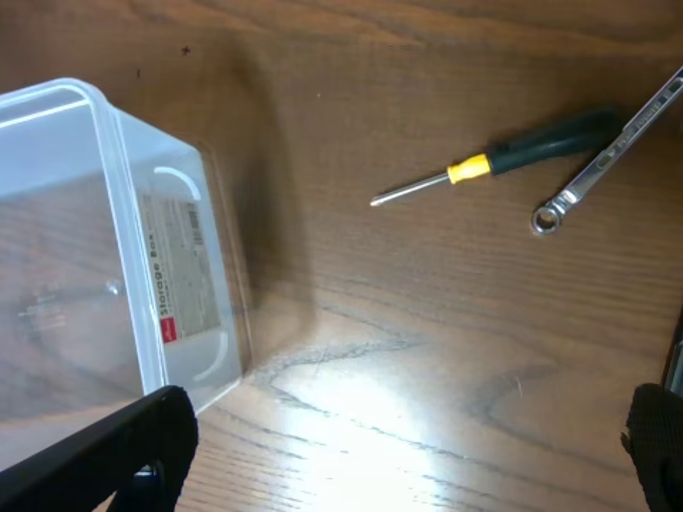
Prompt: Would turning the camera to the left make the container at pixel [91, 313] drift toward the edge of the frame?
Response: No

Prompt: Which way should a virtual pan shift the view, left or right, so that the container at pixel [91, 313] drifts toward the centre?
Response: Left

